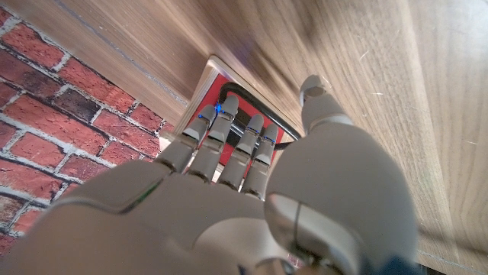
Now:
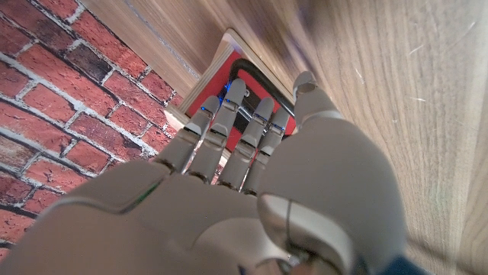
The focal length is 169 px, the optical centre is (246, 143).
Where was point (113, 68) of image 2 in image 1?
[101, 107]
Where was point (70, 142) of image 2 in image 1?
[61, 186]
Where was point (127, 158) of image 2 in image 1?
hidden
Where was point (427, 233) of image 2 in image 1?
[421, 215]
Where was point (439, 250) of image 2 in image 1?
[436, 230]
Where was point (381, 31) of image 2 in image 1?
[334, 44]
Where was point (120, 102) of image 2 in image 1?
[111, 139]
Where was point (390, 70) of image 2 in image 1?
[350, 73]
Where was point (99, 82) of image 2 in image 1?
[88, 122]
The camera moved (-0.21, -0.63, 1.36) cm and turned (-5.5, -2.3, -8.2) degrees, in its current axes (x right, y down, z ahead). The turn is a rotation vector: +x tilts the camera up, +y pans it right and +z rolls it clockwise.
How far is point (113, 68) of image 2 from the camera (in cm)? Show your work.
In image 1: (101, 107)
Lens distortion: small, but non-square pixels can throw off triangulation
Depth ≈ 47.8 cm
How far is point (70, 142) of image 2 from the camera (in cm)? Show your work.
In image 1: (61, 186)
Lens distortion: small
With the camera's turn undone = (61, 186) rotated by (5.5, 2.3, 8.2) degrees = (74, 143)
Disparity in x = 74 − 70 = 4 px, too small to triangulate
Depth ≈ 46.6 cm
